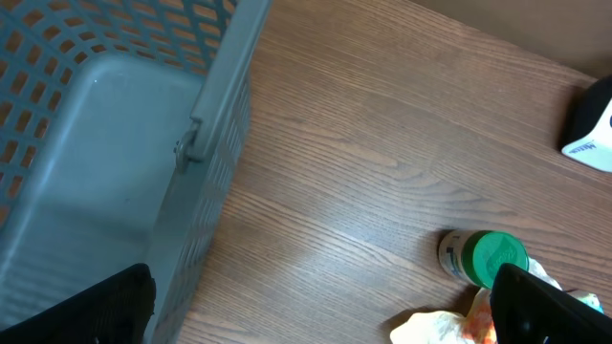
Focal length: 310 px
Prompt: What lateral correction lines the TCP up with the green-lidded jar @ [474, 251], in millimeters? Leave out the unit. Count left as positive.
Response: -186

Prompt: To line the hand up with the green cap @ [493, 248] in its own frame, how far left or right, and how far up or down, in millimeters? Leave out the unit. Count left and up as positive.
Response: (-209, -155)

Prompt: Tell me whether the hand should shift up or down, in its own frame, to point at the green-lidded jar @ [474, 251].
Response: down

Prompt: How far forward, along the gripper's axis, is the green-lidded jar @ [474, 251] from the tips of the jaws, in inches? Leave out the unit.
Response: 7.8

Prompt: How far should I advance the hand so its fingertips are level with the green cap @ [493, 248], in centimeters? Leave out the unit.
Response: 20.1

